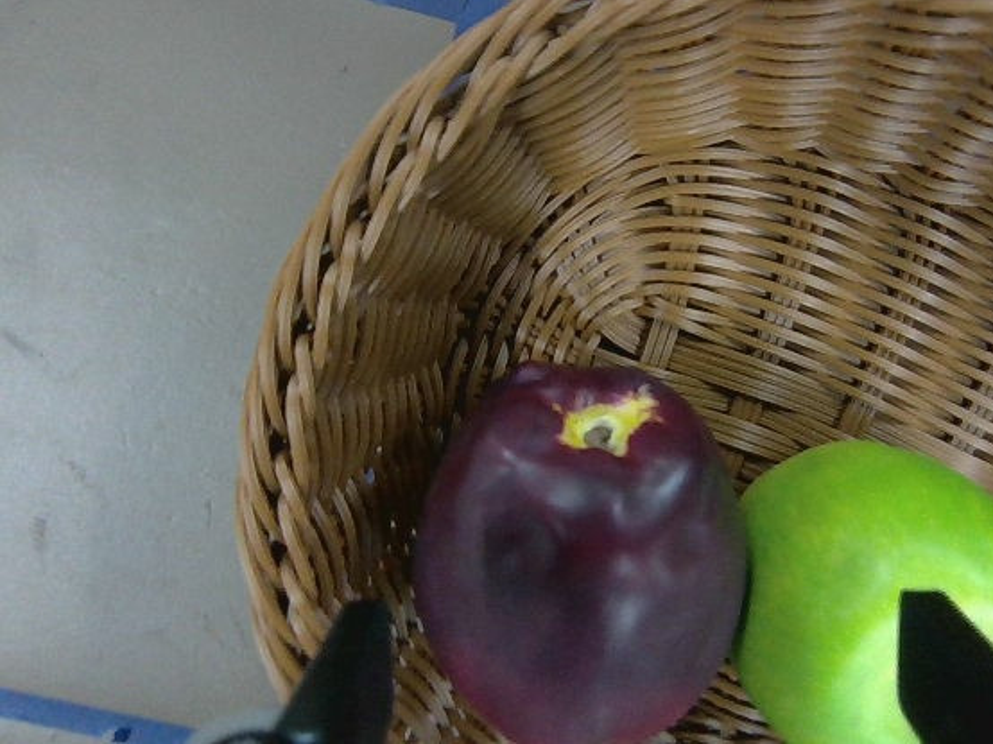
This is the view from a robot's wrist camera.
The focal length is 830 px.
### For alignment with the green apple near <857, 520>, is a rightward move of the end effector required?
Yes

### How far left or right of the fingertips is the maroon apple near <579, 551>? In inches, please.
left 0.4

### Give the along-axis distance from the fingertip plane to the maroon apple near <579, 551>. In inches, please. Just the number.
0.3

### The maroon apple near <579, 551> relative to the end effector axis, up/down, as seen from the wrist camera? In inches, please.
up 0.4

